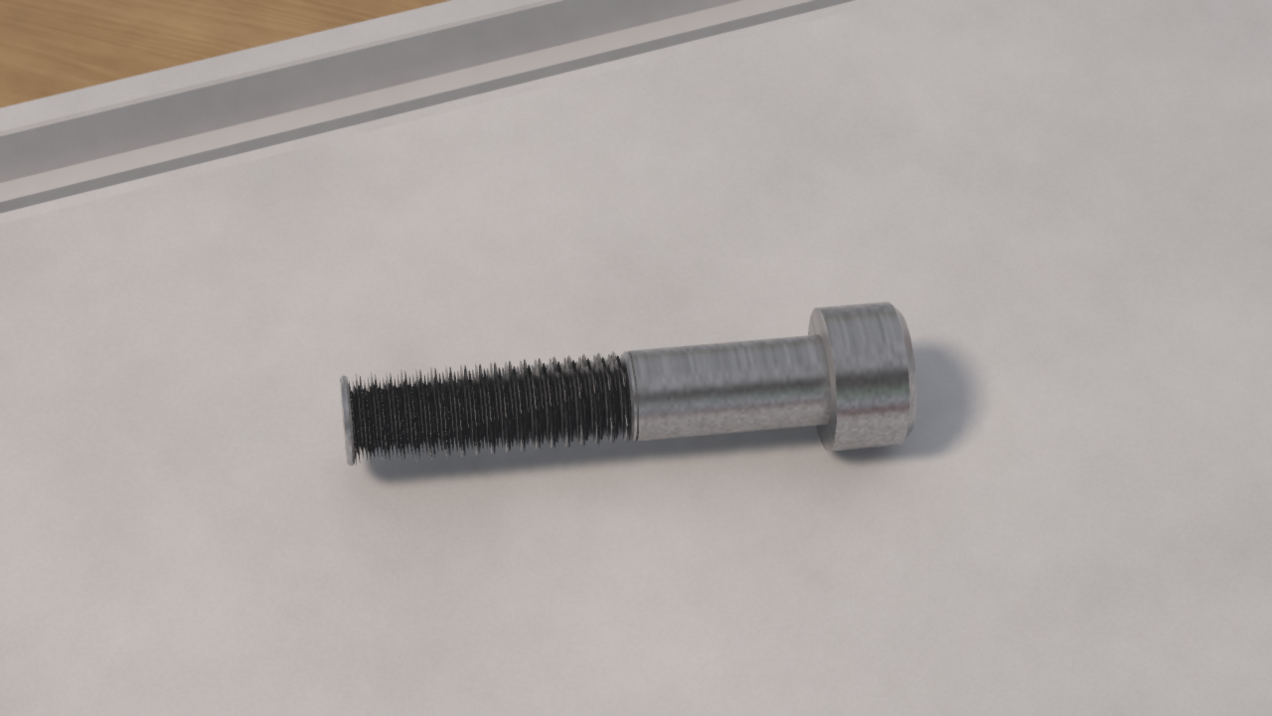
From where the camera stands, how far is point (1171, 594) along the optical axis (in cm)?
58.4

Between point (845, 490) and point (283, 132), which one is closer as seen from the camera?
point (845, 490)

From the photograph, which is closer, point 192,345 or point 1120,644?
point 1120,644

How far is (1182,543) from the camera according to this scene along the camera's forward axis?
23.37 inches

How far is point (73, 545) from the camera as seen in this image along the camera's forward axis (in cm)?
58.3

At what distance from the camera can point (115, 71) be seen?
2.742m

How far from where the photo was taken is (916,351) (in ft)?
2.058

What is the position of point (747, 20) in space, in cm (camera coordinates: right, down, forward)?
(3.7, -11.1, 91.6)

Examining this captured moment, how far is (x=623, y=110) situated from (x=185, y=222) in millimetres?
109

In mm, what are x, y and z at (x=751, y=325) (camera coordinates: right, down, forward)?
(26, -7, 631)

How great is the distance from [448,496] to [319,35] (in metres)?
0.311

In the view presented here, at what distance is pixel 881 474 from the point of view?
1.979 ft

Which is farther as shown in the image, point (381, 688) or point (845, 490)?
point (845, 490)

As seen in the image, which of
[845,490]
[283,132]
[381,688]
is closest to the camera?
[381,688]

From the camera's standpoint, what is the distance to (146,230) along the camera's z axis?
644 millimetres

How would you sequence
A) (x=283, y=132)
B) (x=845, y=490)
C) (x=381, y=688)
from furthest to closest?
1. (x=283, y=132)
2. (x=845, y=490)
3. (x=381, y=688)

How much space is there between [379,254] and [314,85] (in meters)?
0.243

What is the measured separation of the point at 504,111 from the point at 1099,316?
15.1 cm

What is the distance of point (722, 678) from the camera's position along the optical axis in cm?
56.6

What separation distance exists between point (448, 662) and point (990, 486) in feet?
0.409

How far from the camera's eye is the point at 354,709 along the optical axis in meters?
0.558

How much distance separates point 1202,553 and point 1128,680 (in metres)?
0.039

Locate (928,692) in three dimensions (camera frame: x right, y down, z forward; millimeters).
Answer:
(59, 68, 566)
